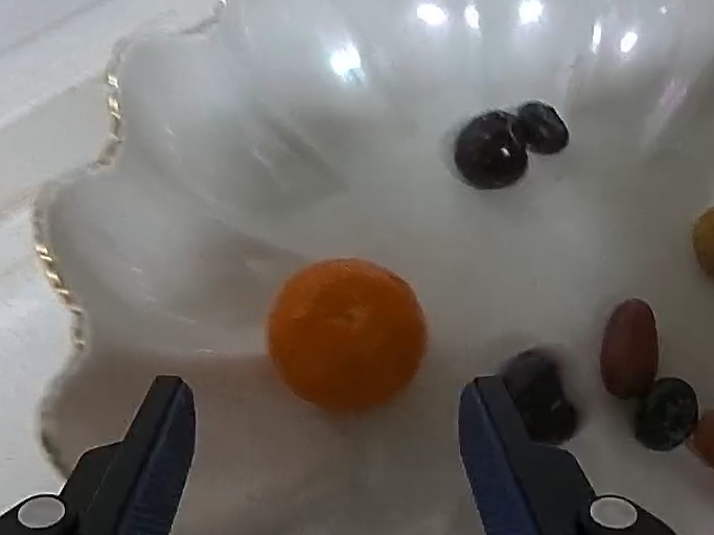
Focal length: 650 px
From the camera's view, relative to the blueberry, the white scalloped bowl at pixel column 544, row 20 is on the left.
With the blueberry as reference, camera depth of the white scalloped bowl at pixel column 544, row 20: farther.
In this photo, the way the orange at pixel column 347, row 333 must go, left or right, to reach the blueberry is right.
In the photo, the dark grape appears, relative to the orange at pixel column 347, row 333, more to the right.
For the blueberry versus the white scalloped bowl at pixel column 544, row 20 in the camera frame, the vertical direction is down.
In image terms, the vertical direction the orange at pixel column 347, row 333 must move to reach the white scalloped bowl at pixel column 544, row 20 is up.
